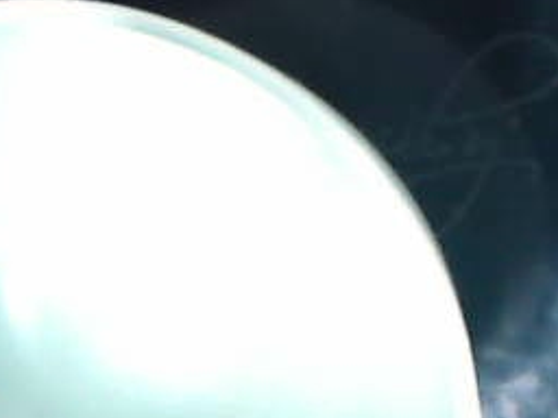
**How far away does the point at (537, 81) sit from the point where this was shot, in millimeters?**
~174mm

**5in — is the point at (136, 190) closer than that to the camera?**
No

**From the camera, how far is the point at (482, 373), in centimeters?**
~18.8cm

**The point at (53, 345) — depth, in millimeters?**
~200mm

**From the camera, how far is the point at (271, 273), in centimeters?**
~19.2cm

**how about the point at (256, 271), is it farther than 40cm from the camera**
No

